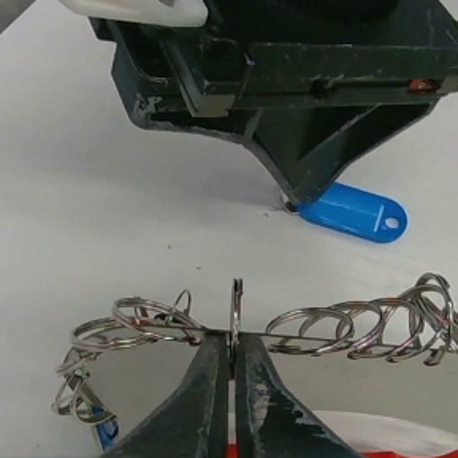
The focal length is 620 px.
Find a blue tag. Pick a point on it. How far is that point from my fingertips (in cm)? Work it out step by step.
Where the fingertips would meet: pixel (232, 348), depth ≈ 14.9 cm
Blue tag: pixel (347, 209), depth ≈ 25.6 cm
Ahead = object depth − fingertip depth = 25.6 − 14.9 = 10.7 cm
Right of the fingertips ≈ 4.6 cm
Down from the fingertips ≈ -4.3 cm
Total distance = √(ahead² + right² + down²) = √(10.7² + 4.6² + (-4.3)²) = 12.4 cm
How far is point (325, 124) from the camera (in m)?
0.20
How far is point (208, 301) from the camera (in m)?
0.25
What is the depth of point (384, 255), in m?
0.26
